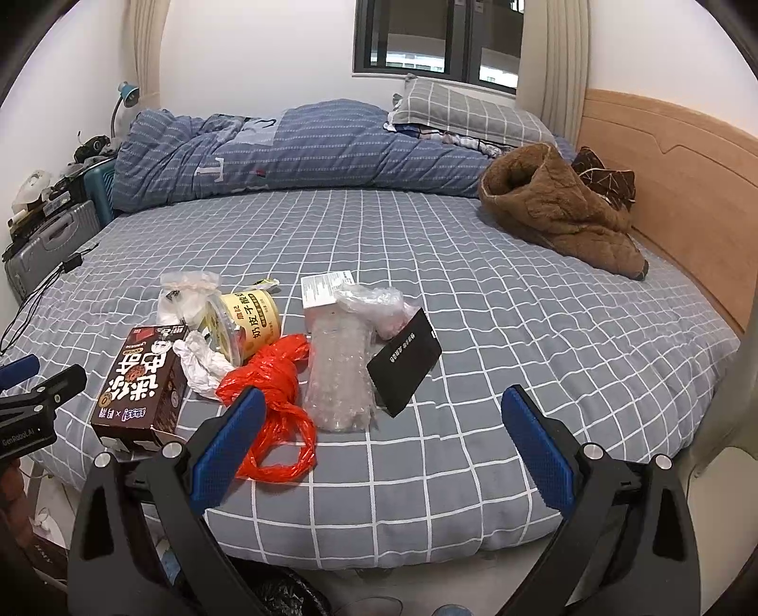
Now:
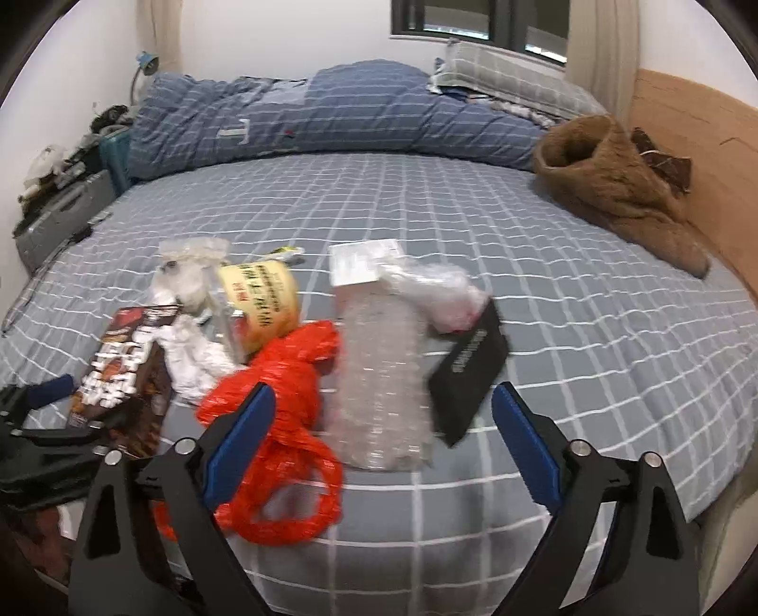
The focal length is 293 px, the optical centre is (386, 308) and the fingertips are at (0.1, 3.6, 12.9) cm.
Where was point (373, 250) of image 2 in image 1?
[333, 280]
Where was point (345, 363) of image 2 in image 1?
[314, 361]
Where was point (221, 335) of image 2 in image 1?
[219, 347]
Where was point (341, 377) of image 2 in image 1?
[312, 371]
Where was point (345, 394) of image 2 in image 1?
[315, 382]
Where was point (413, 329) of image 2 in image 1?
[362, 336]
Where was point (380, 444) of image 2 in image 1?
[341, 414]
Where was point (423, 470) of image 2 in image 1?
[371, 431]
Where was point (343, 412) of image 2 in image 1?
[314, 394]
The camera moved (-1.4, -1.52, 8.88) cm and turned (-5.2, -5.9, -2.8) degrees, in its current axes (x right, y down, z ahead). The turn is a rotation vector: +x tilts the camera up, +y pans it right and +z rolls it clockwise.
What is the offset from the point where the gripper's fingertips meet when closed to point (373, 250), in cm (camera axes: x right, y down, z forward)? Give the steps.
In image 1: (333, 280)
Lens distortion: small
With the camera's turn undone = (333, 280) rotated by (5.2, 5.9, 2.8) degrees = (365, 252)
Shift in x = 365 − 373 = -8 px, too small to triangulate
Depth ≈ 28.6 cm
Right of the camera = (x − centre x) × depth ÷ focal length = (373 − 386) × 28.6 ÷ 293 = -1.3 cm
Down from the camera = (y − centre y) × depth ÷ focal length = (250 − 308) × 28.6 ÷ 293 = -5.7 cm
From the fingertips = (right, down, depth) − fingertips = (-1.3, -5.7, 28.6) − (0.1, 3.6, 12.9) = (-1.4, -9.3, 15.7) cm
Between the fingers? no
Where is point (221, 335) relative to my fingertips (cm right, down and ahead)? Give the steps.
In image 1: (219, 347)
Lens distortion: too large to triangulate
Depth ≈ 21.7 cm
Right of the camera ≈ -13.8 cm
Down from the camera ≈ 2.2 cm
From the fingertips = (right, down, depth) − fingertips = (-13.8, 2.2, 21.7) − (0.1, 3.6, 12.9) = (-13.9, -1.4, 8.8) cm
Between the fingers? no
